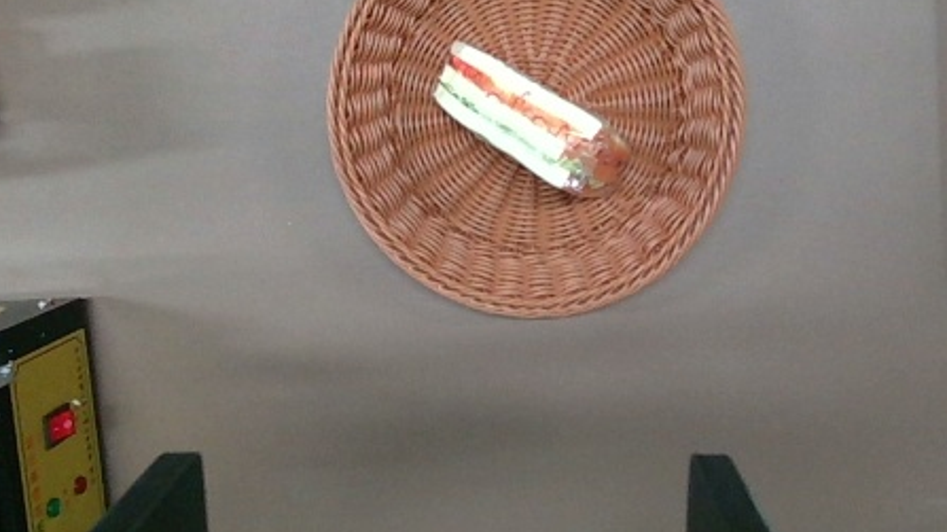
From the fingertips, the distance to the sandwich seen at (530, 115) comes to 15.2 inches.
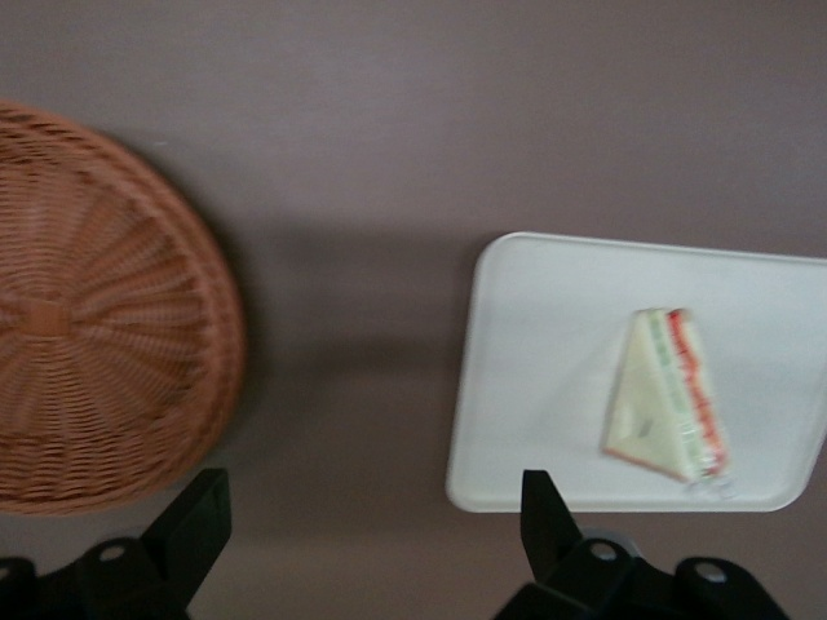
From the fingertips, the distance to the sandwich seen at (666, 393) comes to 12.8 inches.
